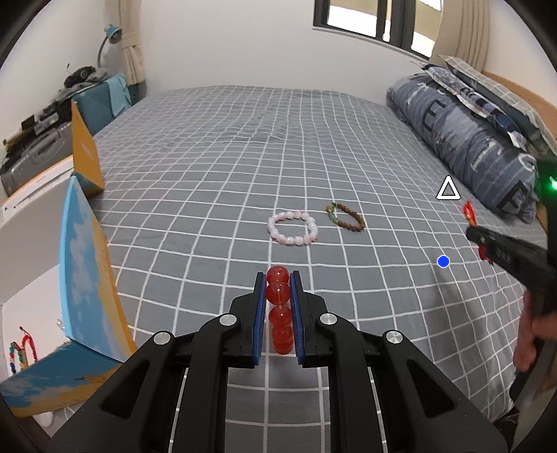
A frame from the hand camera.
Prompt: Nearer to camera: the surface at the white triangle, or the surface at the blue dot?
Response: the surface at the blue dot

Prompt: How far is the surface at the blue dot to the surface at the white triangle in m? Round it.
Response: 0.38 meters

